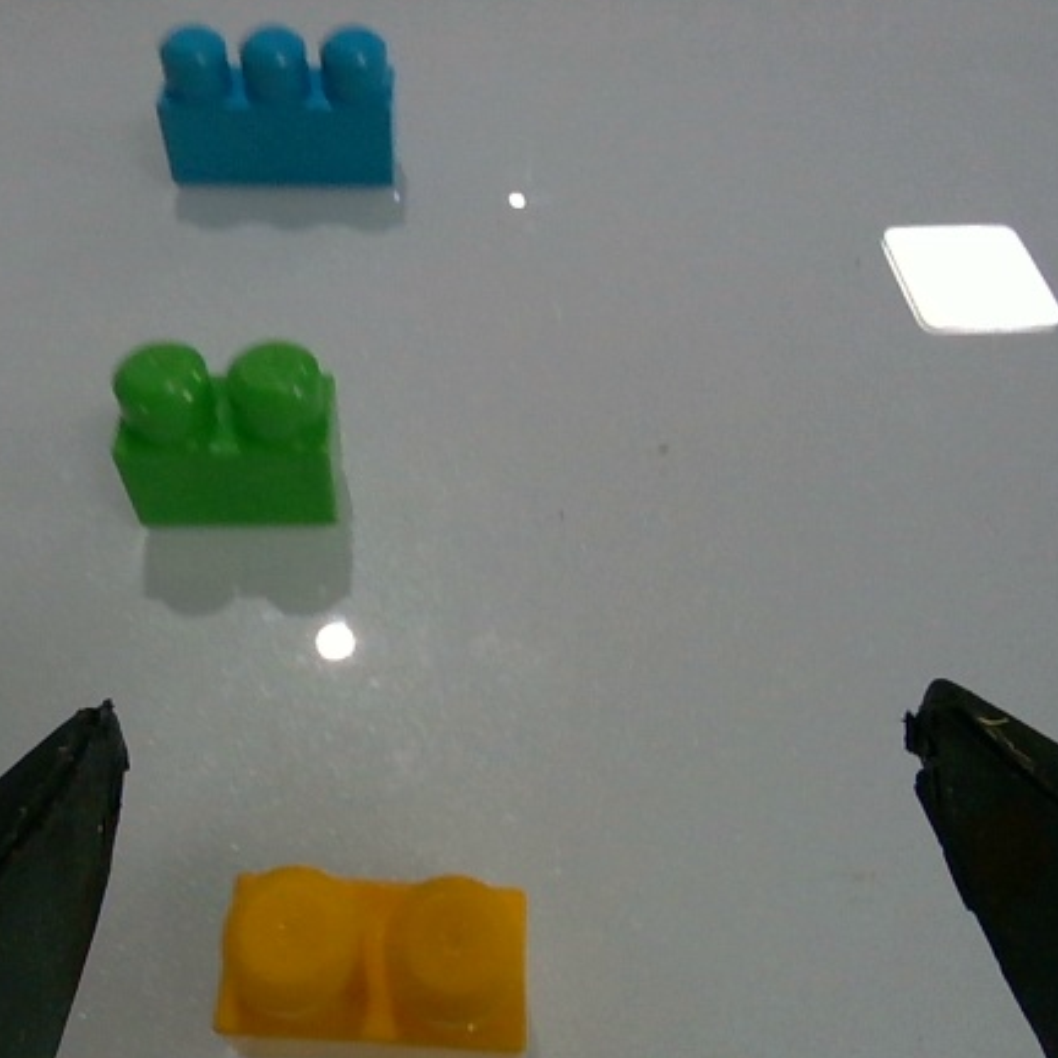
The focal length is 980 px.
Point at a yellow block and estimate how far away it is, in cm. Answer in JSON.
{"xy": [375, 958], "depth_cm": 19.0}
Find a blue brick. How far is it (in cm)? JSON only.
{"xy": [275, 106], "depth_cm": 39.3}
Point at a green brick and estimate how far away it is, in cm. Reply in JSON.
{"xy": [226, 439], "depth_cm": 28.5}
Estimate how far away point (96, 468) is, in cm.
33.2
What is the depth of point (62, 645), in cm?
29.2
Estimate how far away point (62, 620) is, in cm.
29.7
